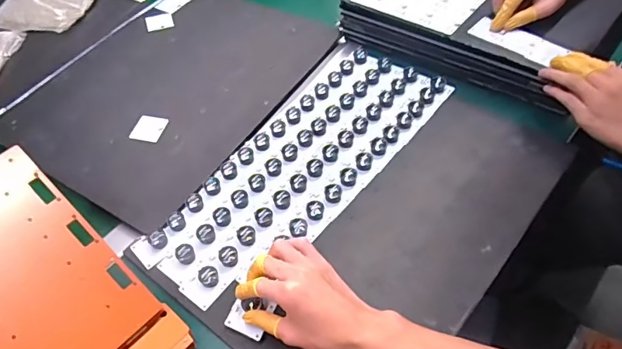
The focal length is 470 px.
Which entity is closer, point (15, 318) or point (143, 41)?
point (15, 318)

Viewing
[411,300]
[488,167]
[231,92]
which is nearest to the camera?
[411,300]

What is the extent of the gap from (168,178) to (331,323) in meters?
0.318

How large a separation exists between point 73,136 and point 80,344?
347 mm

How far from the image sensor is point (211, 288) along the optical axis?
0.525 metres

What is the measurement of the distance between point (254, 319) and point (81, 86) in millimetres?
501

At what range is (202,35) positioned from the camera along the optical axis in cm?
81.8

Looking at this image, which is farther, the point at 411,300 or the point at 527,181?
the point at 527,181

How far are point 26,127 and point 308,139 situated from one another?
16.66 inches

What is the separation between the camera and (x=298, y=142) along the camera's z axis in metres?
0.665

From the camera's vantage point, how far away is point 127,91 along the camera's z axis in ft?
2.391

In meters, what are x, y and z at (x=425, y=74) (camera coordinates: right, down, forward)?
(0.174, -0.154, 0.759)

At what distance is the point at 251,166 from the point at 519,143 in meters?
0.360

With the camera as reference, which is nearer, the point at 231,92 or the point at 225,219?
the point at 225,219

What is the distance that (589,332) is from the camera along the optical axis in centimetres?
99.9

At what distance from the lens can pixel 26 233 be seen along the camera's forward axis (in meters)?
0.450

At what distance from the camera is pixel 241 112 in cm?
69.4

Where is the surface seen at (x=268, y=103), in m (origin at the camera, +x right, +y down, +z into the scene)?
(-0.065, -0.105, 0.705)

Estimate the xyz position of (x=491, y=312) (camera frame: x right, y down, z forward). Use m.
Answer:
(0.368, 0.284, 0.978)

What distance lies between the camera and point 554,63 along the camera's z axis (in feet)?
2.132

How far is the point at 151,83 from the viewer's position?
742mm

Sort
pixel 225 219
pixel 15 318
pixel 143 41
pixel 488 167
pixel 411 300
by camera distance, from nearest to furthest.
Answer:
pixel 15 318, pixel 411 300, pixel 225 219, pixel 488 167, pixel 143 41

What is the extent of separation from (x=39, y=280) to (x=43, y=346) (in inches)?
2.53
